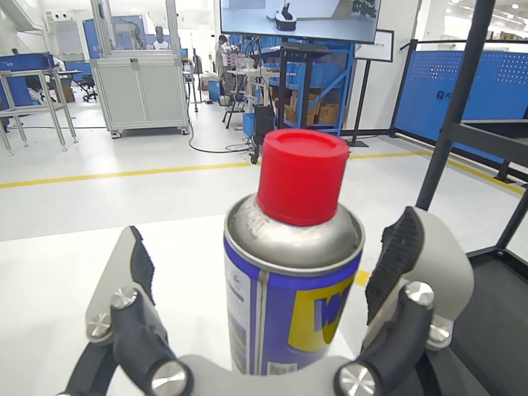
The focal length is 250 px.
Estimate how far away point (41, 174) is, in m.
2.15
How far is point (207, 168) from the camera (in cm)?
226.9
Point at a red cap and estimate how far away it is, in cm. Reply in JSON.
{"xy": [303, 181], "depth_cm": 8.9}
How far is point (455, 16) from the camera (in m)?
3.19
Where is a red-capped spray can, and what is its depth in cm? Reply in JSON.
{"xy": [292, 259], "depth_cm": 9.3}
